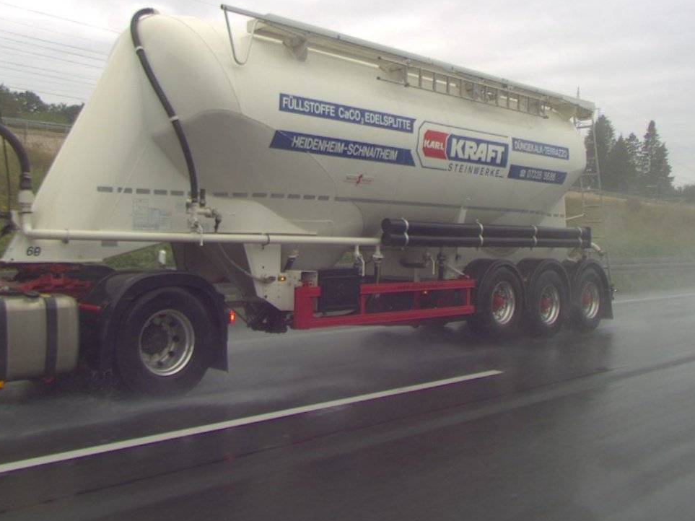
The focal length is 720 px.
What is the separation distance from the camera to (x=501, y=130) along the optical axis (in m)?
10.3

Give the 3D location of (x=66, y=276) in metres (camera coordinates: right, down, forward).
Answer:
(-2.95, 0.16, 7.35)

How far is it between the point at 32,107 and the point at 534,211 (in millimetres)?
7572

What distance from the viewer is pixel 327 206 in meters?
8.29

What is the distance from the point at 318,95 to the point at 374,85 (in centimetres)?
108

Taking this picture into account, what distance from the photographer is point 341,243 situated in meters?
8.67

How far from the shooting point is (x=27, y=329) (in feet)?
19.5

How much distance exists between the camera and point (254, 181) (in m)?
7.81

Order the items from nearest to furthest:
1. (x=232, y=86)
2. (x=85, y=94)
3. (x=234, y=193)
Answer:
1. (x=85, y=94)
2. (x=232, y=86)
3. (x=234, y=193)

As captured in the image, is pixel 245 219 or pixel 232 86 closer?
pixel 232 86

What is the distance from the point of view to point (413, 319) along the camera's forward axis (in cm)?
1048

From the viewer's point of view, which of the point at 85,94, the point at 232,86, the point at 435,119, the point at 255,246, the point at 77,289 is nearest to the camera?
the point at 77,289

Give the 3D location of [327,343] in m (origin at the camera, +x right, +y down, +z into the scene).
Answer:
(-0.23, 0.91, 8.17)

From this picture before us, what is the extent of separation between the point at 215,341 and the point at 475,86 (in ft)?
16.7

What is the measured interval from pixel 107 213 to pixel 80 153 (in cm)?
63

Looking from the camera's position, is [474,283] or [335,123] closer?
[335,123]

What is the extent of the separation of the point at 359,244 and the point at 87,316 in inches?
149

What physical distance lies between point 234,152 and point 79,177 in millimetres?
1646

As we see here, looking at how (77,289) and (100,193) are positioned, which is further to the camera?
(100,193)

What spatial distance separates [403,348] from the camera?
9.08 m

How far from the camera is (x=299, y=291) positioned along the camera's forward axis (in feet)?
26.9

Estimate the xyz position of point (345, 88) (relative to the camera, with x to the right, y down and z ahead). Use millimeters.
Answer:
(-25, -1895, 8137)

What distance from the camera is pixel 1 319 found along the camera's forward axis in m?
6.22
